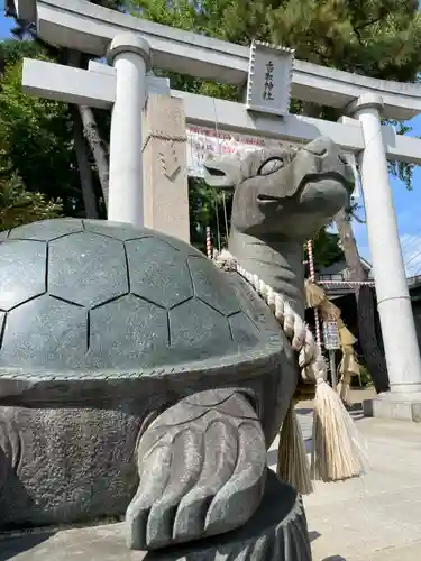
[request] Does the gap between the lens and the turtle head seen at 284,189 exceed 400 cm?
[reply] no
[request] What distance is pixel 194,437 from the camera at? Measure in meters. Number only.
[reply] 2.242
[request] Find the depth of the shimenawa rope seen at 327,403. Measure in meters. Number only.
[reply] 2.550
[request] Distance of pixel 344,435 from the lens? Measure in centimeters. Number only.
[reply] 253.2
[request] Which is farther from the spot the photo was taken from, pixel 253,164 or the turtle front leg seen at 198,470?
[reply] pixel 253,164
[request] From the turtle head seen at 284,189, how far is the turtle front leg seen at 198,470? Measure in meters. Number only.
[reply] 1.017
